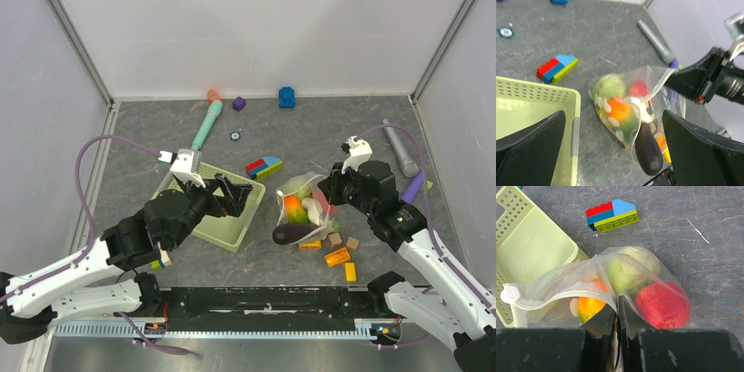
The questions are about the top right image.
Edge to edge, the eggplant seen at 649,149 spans 42 millimeters.
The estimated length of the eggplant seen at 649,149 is 83 millimeters.
